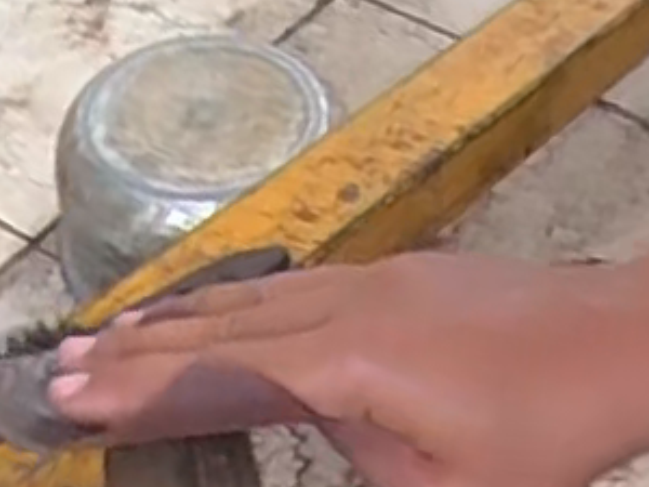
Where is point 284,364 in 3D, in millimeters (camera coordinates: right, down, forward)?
(-10, 30, 311)

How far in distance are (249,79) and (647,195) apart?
339 millimetres

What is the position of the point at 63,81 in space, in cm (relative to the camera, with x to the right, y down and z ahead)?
(-21.5, -13.5, 105.1)

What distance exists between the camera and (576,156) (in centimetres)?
99.1

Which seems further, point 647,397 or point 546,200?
point 546,200

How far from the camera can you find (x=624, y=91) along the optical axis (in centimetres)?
103.6

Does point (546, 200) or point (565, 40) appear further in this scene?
point (546, 200)

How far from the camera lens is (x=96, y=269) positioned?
87.0 cm

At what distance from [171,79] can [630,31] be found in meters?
0.33

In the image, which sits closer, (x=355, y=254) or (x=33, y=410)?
(x=33, y=410)

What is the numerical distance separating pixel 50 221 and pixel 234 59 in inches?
7.59

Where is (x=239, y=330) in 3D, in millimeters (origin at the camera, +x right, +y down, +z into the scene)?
(-22, 23, 328)

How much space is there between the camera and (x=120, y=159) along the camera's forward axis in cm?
83.3

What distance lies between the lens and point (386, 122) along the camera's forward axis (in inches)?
31.19

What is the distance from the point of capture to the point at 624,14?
0.87m

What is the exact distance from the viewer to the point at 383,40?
1.11 m

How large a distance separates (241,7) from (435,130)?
38.4 cm

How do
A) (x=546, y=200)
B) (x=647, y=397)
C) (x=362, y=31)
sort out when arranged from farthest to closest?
(x=362, y=31) → (x=546, y=200) → (x=647, y=397)

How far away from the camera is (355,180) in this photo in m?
0.76

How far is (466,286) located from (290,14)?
836mm

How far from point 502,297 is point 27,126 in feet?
2.52

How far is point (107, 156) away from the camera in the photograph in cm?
83.3

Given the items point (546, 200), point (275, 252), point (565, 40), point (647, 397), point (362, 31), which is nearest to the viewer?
point (647, 397)
